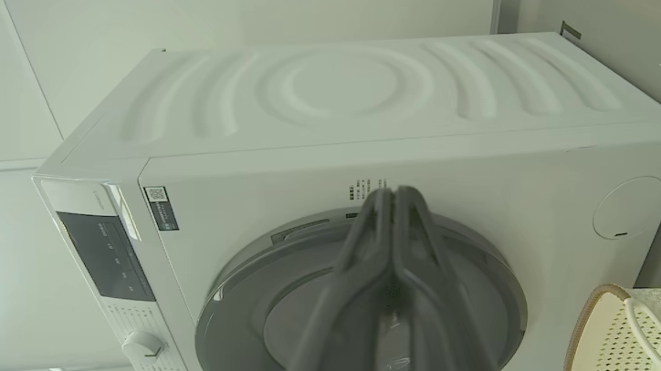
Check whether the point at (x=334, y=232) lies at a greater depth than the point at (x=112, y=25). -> no
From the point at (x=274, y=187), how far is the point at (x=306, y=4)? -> approx. 69.2 cm
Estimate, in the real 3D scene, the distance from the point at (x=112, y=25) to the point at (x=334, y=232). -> approx. 87.8 cm
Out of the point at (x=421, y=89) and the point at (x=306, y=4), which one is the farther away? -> the point at (x=306, y=4)
